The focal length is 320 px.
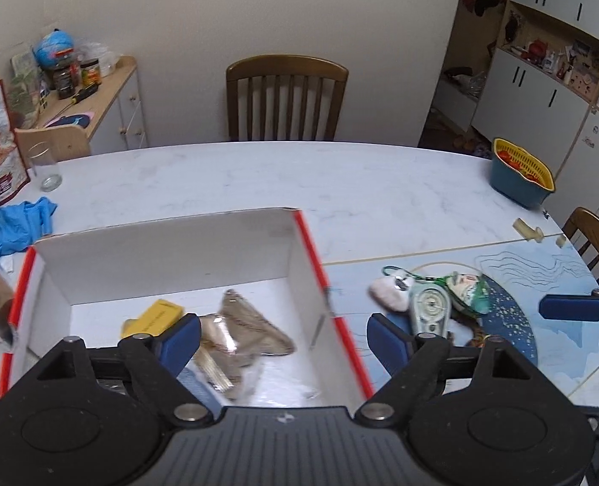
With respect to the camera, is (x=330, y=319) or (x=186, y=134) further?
(x=186, y=134)

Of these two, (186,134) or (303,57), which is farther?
(186,134)

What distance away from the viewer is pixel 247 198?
47.7 cm

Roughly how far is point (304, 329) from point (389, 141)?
1338 millimetres

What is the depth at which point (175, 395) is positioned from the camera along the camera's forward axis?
0.065 m

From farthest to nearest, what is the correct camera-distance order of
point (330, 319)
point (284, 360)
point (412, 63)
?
point (412, 63) > point (284, 360) > point (330, 319)

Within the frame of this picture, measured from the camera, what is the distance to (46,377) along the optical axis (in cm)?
6.4

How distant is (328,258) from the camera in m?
0.414

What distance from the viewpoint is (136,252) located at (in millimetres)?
290

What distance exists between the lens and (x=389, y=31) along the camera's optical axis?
103.6cm

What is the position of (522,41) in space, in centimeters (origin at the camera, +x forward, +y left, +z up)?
(178.5, -192.6, 169.9)

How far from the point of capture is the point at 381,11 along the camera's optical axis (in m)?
0.967

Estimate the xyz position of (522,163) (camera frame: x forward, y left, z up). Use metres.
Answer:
(0.628, -0.554, 0.195)

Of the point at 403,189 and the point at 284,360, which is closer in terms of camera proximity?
the point at 284,360

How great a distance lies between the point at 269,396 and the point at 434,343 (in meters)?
0.231

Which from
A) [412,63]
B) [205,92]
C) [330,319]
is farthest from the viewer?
[412,63]

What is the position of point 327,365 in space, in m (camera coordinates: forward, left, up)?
(0.268, -0.026, -0.109)

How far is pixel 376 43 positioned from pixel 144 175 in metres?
1.070

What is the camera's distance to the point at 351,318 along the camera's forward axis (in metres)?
0.356

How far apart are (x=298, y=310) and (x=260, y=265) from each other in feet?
0.215

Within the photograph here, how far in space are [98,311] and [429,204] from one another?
0.532 meters

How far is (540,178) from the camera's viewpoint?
0.594 m

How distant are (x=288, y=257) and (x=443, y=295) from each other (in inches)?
7.42
